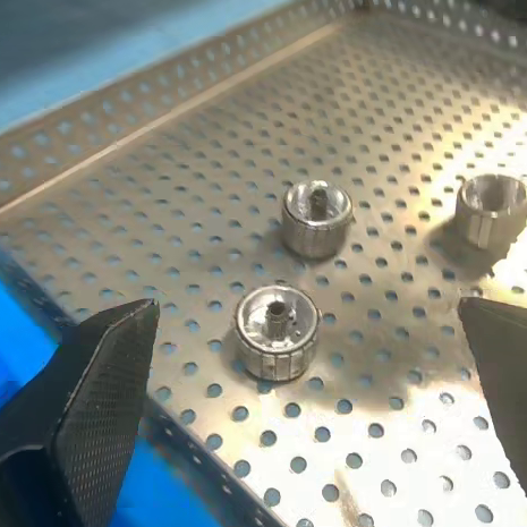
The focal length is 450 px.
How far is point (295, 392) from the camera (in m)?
0.185
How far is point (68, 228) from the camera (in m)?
0.247
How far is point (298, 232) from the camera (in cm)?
22.1
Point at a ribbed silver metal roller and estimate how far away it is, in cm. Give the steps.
Position in the image: (275, 317)
Edge pixels: (277, 286), (277, 380)
Size in the image = 380 − 286 = 94 px
Real size ≈ 3.9 cm
Depth = focal length × real size ÷ size in the image = 450 × 3.9 ÷ 94 = 18.7 cm
